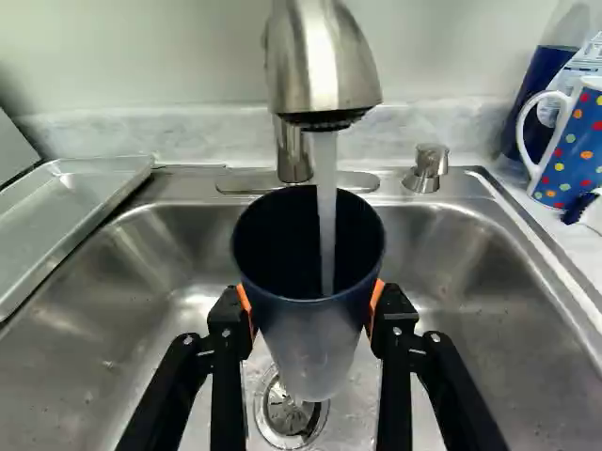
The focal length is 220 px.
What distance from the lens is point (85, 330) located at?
284 millimetres

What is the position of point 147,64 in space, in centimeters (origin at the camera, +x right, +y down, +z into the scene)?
(-25.7, -27.1, 34.9)

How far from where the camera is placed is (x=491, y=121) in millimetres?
353

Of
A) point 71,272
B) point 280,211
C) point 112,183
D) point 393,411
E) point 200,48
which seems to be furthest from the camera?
point 112,183

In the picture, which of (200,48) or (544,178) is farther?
(200,48)

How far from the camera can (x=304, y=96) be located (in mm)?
90

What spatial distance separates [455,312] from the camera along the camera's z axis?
13.92 inches

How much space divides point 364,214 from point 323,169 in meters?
0.037

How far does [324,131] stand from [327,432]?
15.18 inches

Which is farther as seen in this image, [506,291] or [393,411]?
[506,291]

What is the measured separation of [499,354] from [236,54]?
1.790 feet

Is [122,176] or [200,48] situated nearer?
[200,48]

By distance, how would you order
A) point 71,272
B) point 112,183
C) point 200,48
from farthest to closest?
point 112,183 > point 200,48 > point 71,272

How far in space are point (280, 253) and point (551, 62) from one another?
391 millimetres

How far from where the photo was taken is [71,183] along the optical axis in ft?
1.350

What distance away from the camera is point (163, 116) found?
0.380 metres

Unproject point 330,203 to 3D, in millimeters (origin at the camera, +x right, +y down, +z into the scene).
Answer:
(12, -18, 129)

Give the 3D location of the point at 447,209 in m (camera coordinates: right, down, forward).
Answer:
(0.193, -0.035, 0.313)

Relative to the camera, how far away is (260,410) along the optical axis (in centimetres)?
33.5

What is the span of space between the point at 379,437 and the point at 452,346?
0.061 m

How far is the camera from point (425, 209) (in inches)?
12.61

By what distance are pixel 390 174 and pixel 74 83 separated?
56.1 centimetres

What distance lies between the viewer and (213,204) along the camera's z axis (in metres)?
0.342
